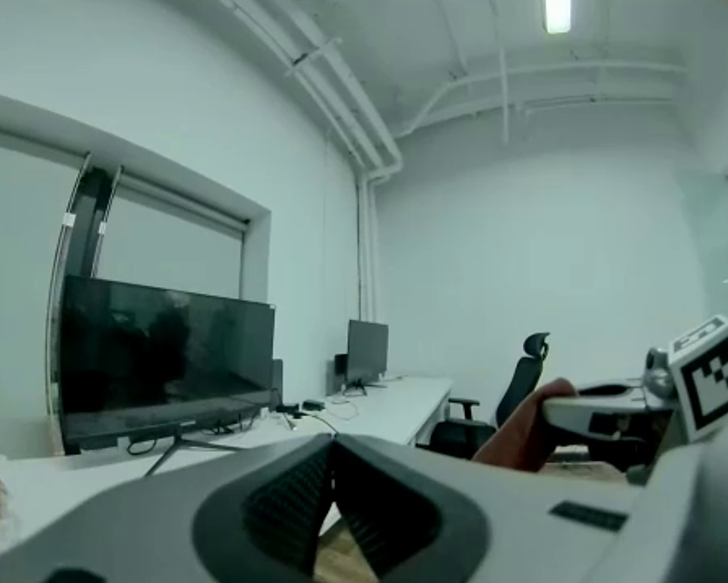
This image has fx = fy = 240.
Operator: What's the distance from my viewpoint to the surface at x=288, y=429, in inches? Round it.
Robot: 31 in
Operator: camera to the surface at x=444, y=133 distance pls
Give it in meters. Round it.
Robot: 2.51 m
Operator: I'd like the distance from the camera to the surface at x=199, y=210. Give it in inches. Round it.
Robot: 40 in
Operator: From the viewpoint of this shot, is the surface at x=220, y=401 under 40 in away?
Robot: yes
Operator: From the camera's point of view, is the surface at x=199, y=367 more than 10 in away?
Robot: yes
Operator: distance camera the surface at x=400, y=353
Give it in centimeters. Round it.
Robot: 228 cm
